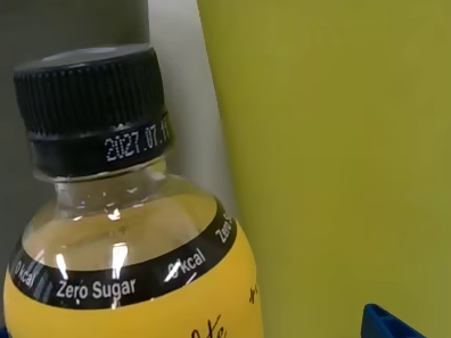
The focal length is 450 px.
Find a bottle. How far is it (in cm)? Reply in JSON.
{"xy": [134, 321], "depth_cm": 8.7}
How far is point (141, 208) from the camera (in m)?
0.096
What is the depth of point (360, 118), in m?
0.144
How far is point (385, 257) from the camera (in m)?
0.167
